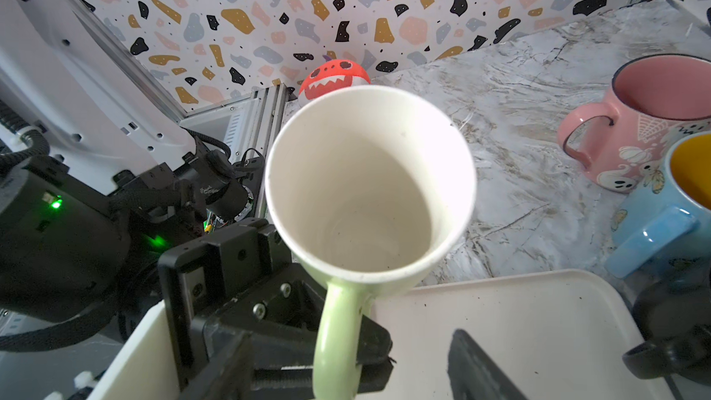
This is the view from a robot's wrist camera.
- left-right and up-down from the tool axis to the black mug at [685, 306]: right: 26 cm, down: 9 cm
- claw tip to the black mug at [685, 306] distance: 29 cm
